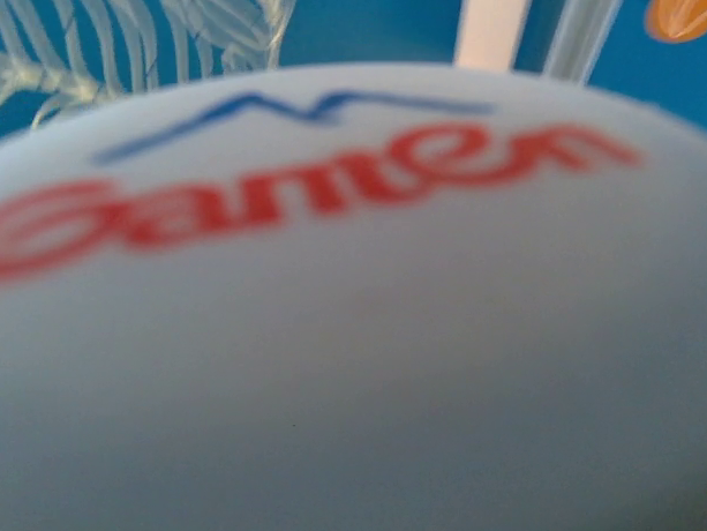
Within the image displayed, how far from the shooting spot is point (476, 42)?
38.2 centimetres

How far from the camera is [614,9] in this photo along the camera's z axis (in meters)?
0.482

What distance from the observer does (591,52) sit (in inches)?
20.58

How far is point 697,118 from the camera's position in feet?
1.606

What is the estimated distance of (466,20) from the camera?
1.154 feet

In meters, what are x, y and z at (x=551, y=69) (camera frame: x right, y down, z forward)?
(0.236, -0.233, 0.535)

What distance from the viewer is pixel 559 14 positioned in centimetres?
48.2

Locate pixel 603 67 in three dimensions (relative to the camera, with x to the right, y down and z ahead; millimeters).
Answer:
(293, -231, 525)

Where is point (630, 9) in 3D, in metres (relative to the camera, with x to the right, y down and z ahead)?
(0.292, -0.269, 0.472)

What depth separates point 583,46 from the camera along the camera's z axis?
1.700ft

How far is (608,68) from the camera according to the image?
522 mm

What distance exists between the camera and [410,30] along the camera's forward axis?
306 millimetres
